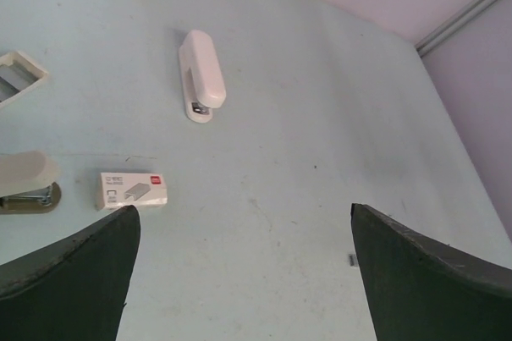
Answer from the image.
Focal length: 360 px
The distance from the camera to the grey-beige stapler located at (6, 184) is 229 mm.
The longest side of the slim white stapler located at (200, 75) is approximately 104 mm.
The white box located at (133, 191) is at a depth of 301 mm.
